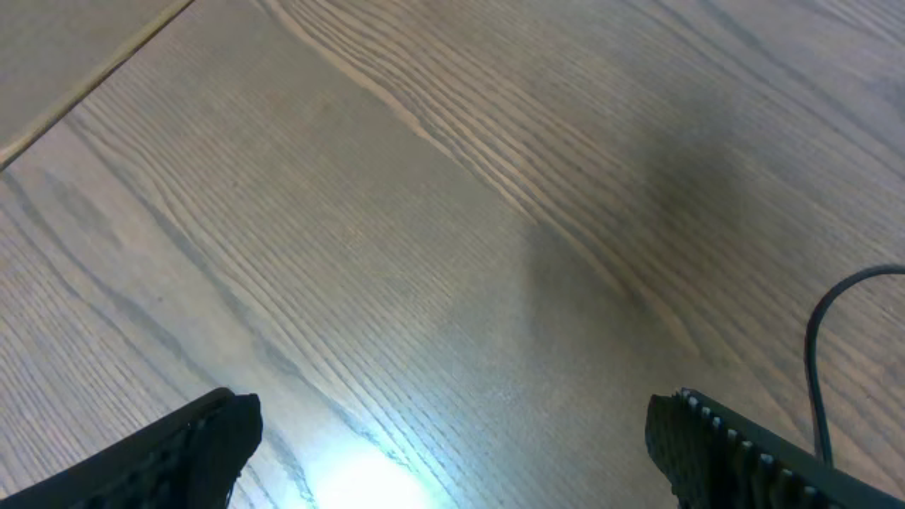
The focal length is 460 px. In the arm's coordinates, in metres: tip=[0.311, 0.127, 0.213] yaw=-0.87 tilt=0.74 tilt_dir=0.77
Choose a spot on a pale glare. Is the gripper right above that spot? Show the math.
Pale glare: at (369, 482)
Spot straight below the gripper: (473, 395)
Error right in the picture ≈ -0.068 m
Error up in the picture ≈ -0.056 m
Picture right, in the arm's axes = (cos(yaw), sin(yaw)) = (cos(-0.87), sin(-0.87)) = (0.645, -0.764)
Picture up, in the arm's axes = (-sin(yaw), cos(yaw)) = (0.764, 0.645)
Move = error right * picture right + error up * picture up = -0.068 * (0.645, -0.764) + (-0.056) * (0.764, 0.645) = (-0.087, 0.016) m
Goal = tip + move = (0.311, 0.127) + (-0.087, 0.016) = (0.224, 0.143) m
Distance to move = sqrt((-0.087)^2 + 0.016^2) = 0.088 m
Lined up (within 0.02 m)? 0.088 >= 0.02, so no
